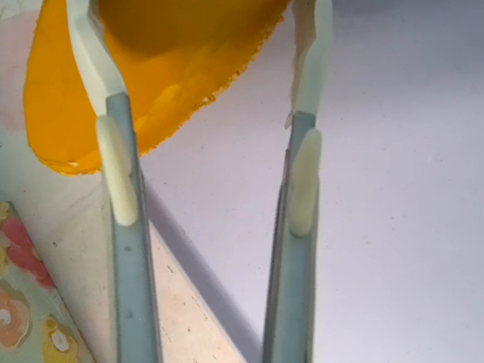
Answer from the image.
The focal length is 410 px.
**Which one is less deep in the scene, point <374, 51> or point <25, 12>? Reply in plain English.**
Point <374, 51>.

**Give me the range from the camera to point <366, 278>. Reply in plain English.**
Around 19.7 centimeters.

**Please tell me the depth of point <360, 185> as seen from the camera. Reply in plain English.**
I'd estimate 19.6 centimeters.

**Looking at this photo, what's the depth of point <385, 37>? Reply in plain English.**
Its depth is about 18.9 centimeters.

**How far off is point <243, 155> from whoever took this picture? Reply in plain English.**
Roughly 21.5 centimeters from the viewpoint.

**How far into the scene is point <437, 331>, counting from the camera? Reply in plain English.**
Depth: 18.8 centimeters.

